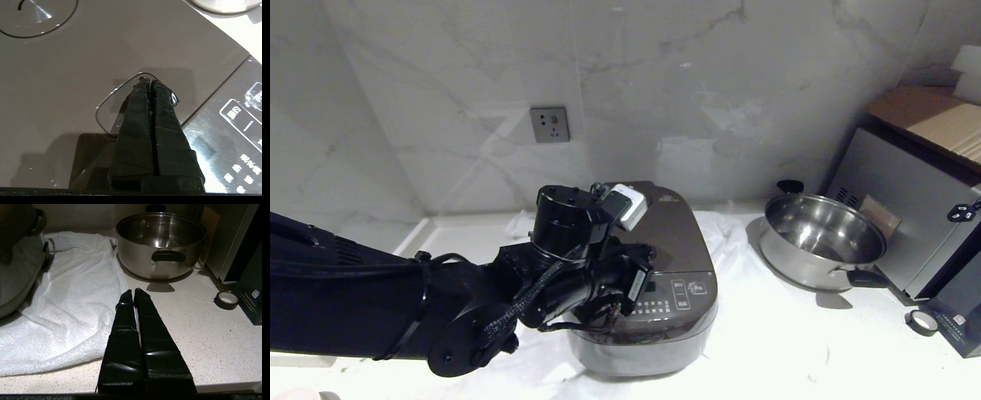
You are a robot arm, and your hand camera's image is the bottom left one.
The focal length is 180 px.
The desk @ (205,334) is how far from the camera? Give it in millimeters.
391mm.

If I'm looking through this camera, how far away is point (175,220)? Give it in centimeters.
59.8cm.

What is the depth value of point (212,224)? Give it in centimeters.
50.1cm.

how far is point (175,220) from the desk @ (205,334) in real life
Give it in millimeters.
399mm.

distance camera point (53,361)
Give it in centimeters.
31.1cm.

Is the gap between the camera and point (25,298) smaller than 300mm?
Nope.

